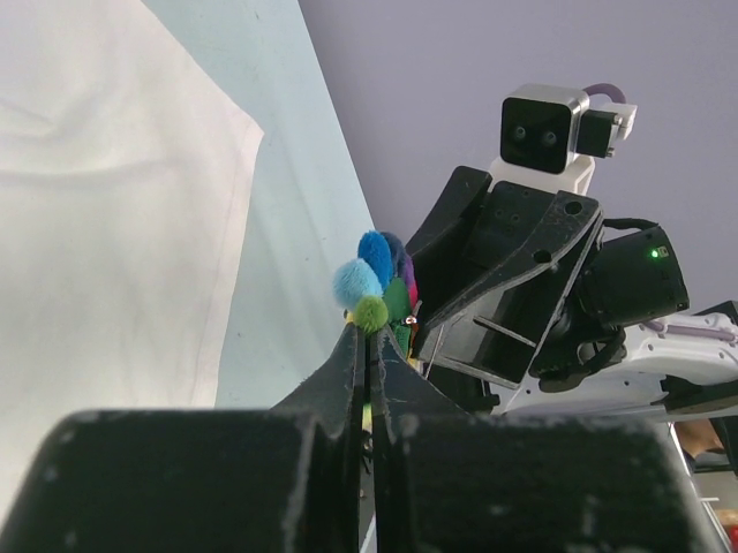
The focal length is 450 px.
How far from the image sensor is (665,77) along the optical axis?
2.130ft

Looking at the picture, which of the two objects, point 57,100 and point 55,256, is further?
point 57,100

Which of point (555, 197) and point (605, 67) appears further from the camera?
point (605, 67)

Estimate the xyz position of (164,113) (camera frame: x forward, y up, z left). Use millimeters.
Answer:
(356, 133, 166)

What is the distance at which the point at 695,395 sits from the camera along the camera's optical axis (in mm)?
475

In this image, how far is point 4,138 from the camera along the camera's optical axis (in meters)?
0.238

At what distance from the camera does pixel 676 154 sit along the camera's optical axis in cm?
68.0

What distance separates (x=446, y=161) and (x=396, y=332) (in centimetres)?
65.9

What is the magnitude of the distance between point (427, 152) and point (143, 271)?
585mm

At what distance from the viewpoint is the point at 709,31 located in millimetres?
614

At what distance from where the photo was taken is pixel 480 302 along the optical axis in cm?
20.0

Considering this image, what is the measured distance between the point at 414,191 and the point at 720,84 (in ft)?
1.538

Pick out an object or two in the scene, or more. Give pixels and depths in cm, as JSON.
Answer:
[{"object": "brooch", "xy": [371, 288], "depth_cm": 15.1}]

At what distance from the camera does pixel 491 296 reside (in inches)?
8.07

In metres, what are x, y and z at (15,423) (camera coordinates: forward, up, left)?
(0.212, -0.068, 0.170)

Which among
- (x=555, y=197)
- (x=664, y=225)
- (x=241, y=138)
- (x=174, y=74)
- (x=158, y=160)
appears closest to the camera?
(x=555, y=197)

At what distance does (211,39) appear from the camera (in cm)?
44.4
